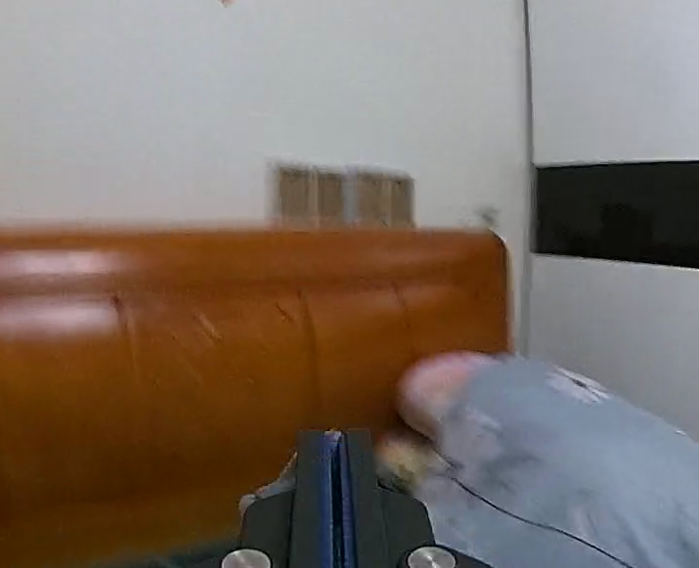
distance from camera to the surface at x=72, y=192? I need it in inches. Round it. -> about 46 in
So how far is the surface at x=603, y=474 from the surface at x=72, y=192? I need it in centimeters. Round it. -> about 118 cm
